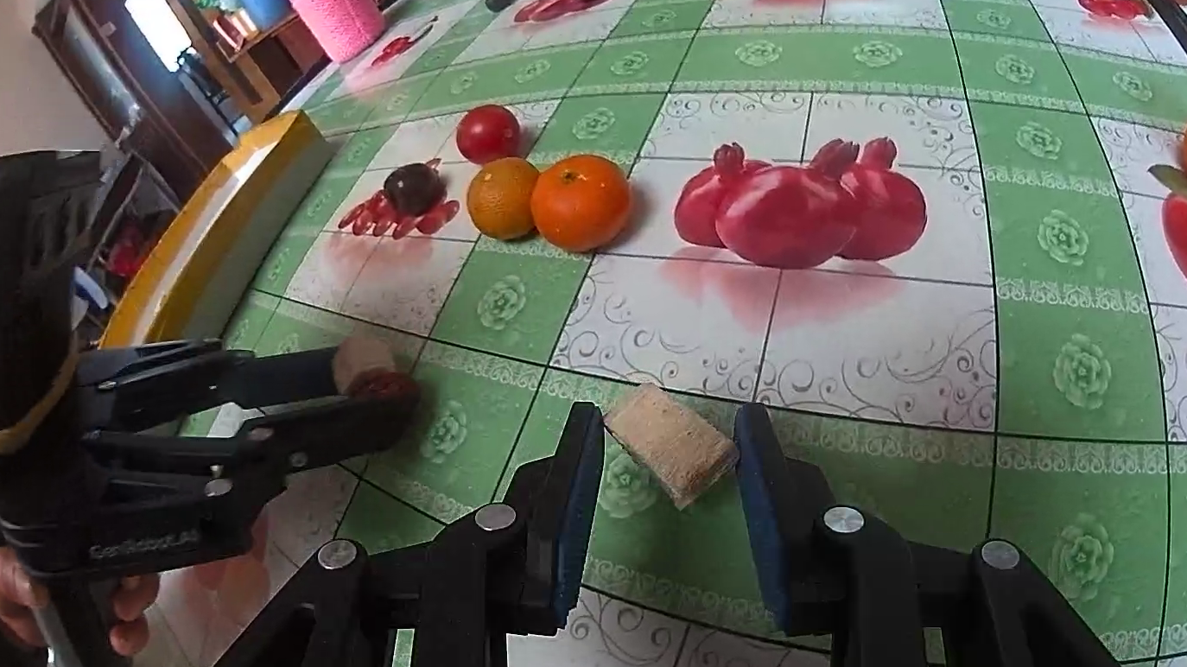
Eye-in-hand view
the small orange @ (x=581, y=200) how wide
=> 3.5 centimetres
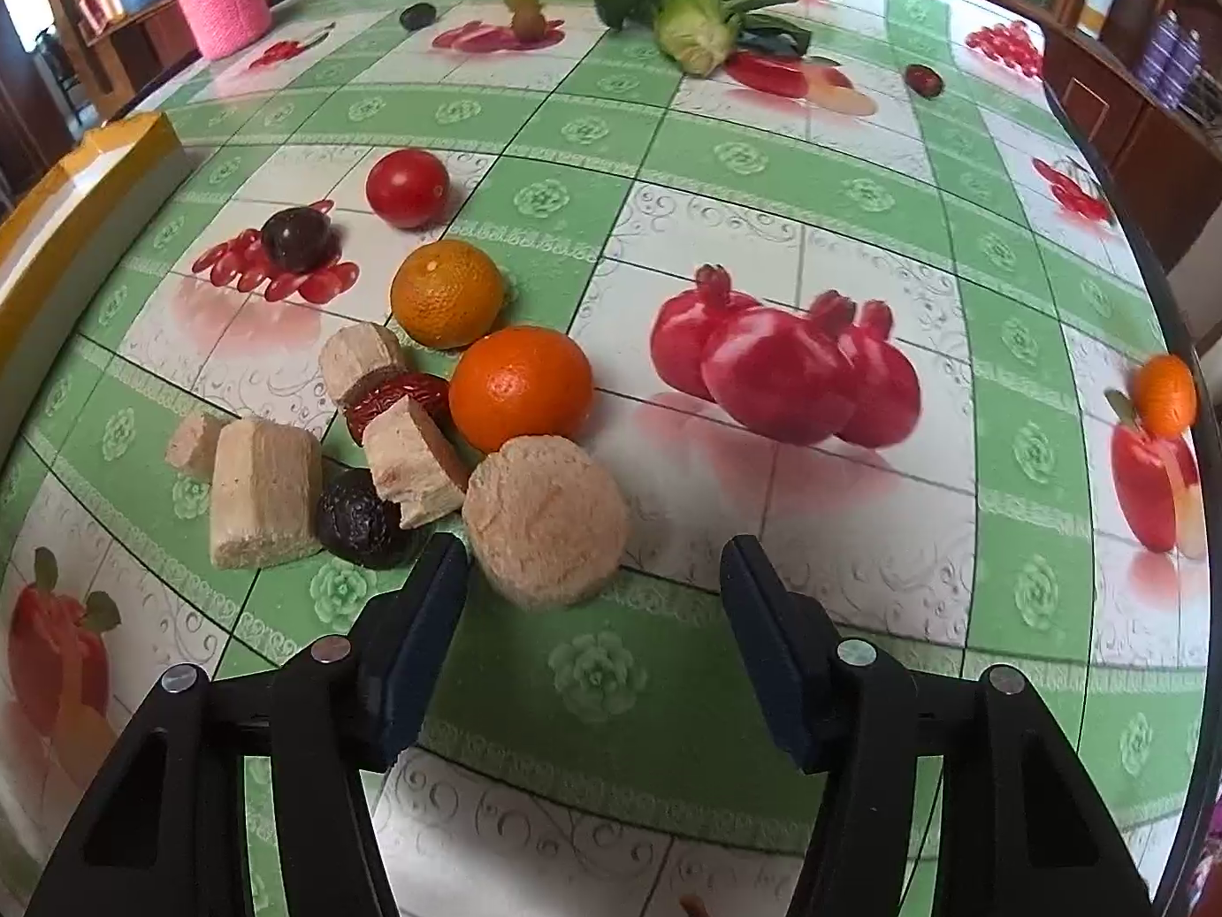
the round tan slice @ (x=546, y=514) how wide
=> 3.2 centimetres
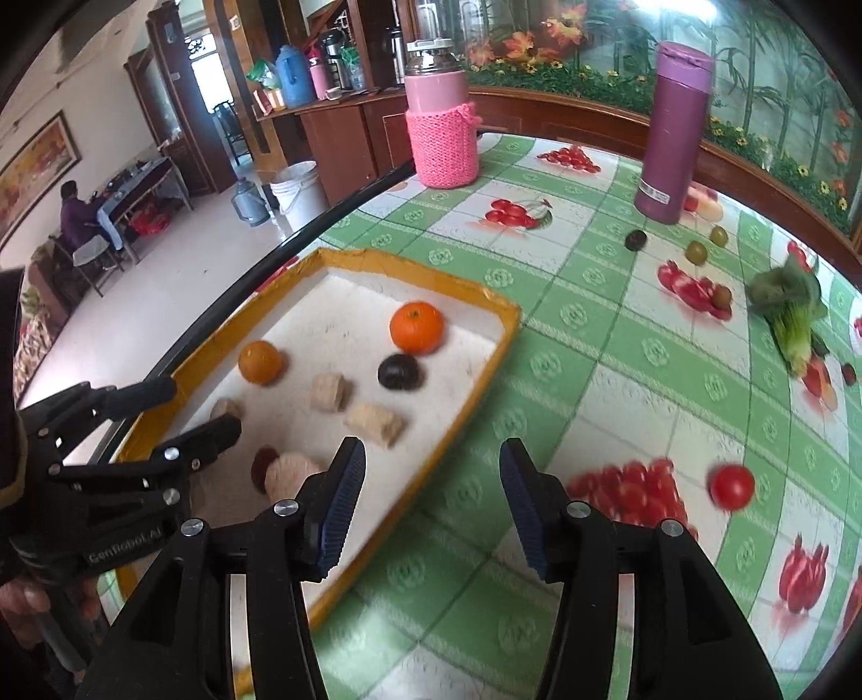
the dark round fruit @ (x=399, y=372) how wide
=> 2.6 centimetres
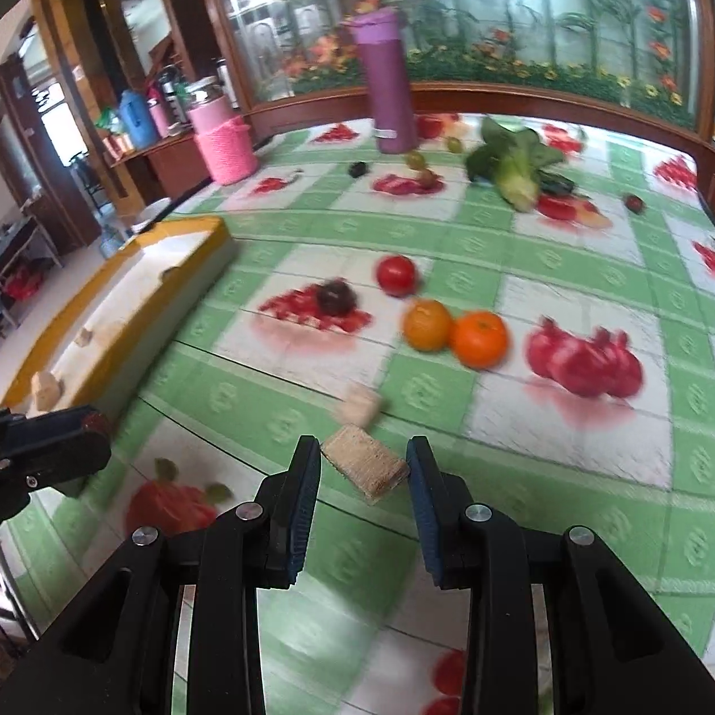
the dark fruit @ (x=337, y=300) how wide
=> 2.8 centimetres
